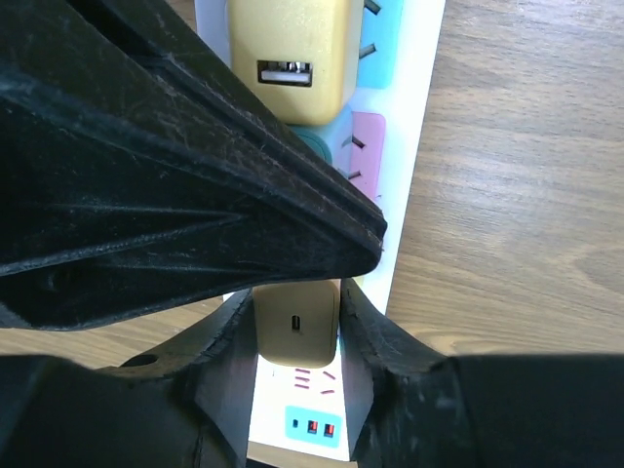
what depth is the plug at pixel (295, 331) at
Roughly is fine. About 0.13 meters.
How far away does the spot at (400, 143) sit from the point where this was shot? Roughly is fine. About 0.13 meters.
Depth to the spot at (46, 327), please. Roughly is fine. About 0.08 meters.
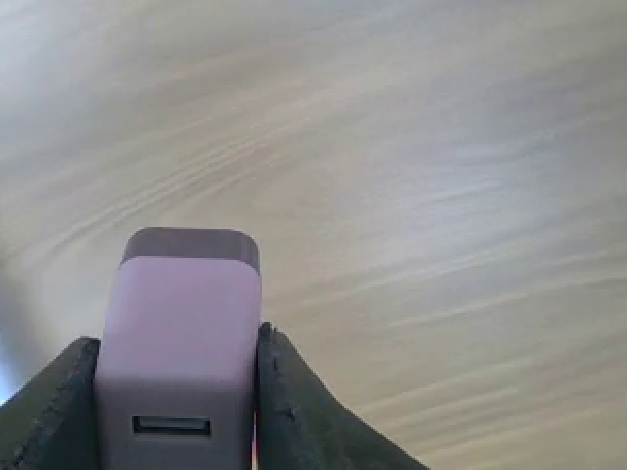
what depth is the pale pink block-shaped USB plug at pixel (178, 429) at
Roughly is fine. About 0.10 meters.
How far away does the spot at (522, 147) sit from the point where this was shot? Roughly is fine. About 0.31 meters.
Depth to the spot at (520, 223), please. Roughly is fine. About 0.32 meters.
